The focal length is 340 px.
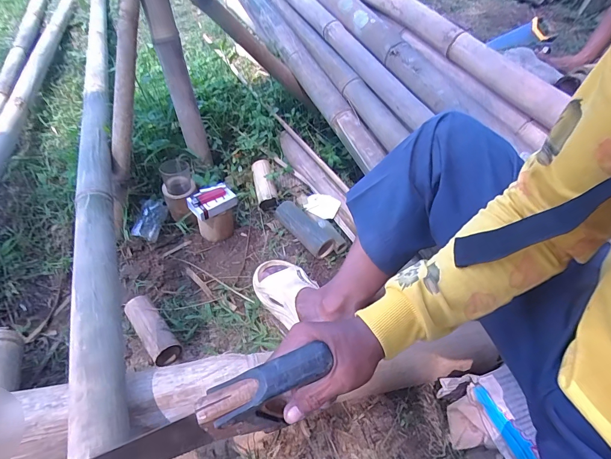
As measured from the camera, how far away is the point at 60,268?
0.776 meters

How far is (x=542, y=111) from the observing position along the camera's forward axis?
611 mm

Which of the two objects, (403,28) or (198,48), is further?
(198,48)

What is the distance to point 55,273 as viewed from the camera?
771 mm

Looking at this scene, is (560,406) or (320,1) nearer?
(560,406)

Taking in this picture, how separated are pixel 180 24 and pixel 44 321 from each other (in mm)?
1356

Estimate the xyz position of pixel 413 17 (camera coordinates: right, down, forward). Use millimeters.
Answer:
(247, -486, 785)

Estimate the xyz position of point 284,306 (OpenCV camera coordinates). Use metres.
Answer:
(-0.042, 0.152, 0.674)

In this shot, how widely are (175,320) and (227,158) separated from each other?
48.5cm

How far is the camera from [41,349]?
2.209 feet

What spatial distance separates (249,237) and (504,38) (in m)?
1.500

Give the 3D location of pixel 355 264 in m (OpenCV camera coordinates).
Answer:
(0.087, 0.060, 0.590)

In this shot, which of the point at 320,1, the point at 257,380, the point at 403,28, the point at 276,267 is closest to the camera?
the point at 257,380

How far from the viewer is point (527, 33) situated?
1560 mm

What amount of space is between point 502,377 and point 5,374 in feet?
2.444

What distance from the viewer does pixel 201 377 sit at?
0.467m

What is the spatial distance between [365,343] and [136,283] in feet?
2.005

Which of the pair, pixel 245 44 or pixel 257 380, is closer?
pixel 257 380

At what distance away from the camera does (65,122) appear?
3.260 ft

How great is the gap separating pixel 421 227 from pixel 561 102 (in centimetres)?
33.7

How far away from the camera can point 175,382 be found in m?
0.458

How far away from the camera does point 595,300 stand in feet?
0.967

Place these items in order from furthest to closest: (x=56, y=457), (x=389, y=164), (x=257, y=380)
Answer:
(x=389, y=164), (x=56, y=457), (x=257, y=380)
